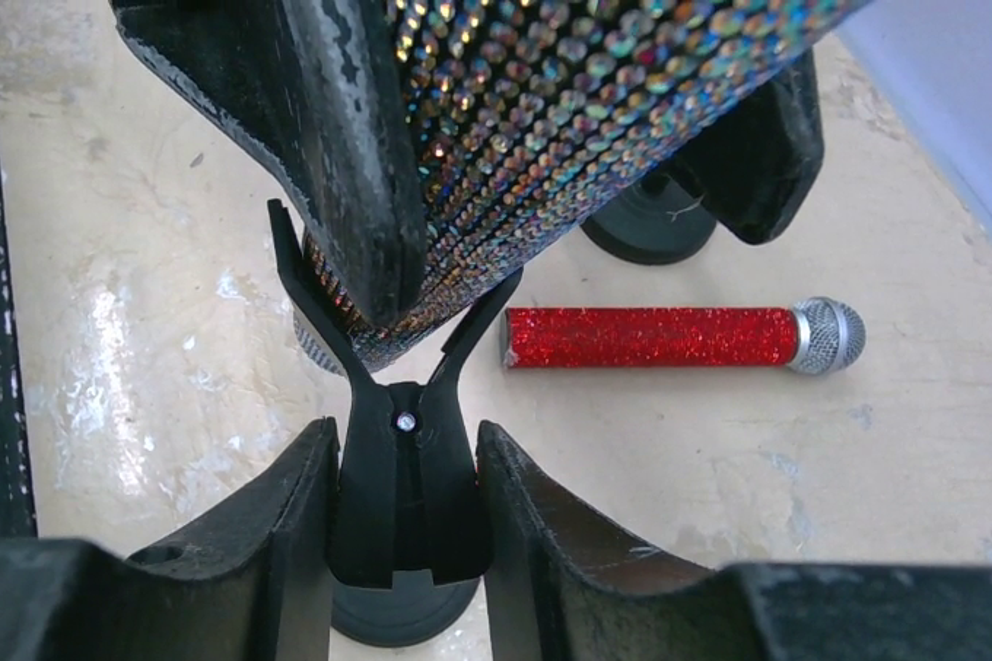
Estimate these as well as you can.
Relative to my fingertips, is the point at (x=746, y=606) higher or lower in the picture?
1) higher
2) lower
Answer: 2) lower
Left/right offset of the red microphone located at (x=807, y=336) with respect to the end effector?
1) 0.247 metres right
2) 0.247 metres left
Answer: 1) 0.247 metres right
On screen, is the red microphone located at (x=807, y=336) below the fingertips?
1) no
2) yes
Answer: 1) no
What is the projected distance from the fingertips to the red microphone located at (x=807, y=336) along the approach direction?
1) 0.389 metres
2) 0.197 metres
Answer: 2) 0.197 metres
